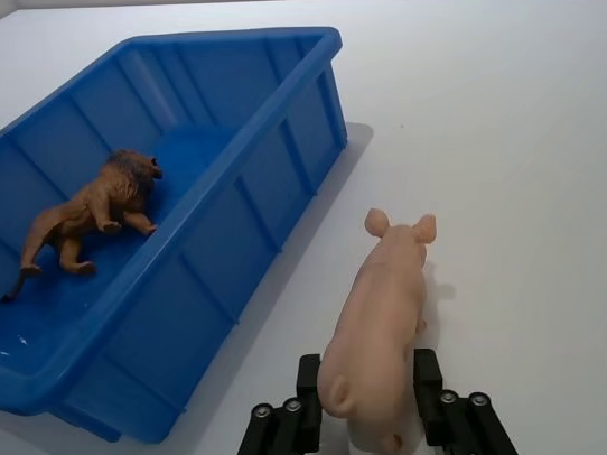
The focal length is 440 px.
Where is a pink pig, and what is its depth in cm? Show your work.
Position in the image: (385, 304)
Edges: (365, 450), (385, 213)
Apparent size = sqrt((385 - 365)^2 + (450 - 213)^2) = 238 px
True size: about 9.7 cm
Distance from the camera = focal length * true size / apparent size = 440 * 9.7 / 238 = 17.9 cm
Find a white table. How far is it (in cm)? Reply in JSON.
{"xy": [559, 155], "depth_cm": 25.6}
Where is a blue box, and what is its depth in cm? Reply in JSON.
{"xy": [227, 247], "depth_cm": 20.3}
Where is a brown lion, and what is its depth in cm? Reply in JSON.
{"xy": [89, 210], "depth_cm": 26.1}
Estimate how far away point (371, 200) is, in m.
0.263
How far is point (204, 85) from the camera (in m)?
0.316
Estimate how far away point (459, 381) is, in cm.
18.3
